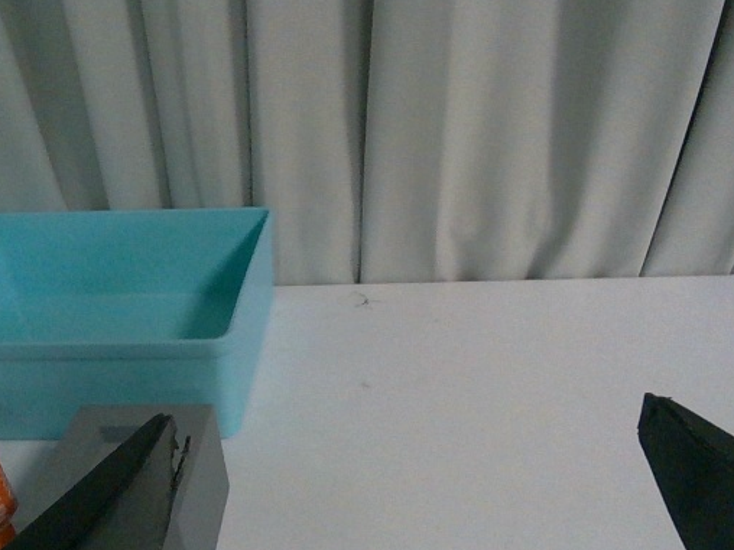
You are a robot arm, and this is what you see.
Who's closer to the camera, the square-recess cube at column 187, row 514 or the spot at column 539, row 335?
the square-recess cube at column 187, row 514
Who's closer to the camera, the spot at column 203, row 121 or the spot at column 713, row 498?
the spot at column 713, row 498
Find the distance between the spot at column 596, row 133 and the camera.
about 57cm
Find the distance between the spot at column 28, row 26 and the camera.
about 52cm
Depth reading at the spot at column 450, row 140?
about 56cm
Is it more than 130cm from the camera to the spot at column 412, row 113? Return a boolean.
false
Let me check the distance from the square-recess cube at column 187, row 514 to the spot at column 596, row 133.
about 49cm
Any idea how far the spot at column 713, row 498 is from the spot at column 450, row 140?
about 50cm
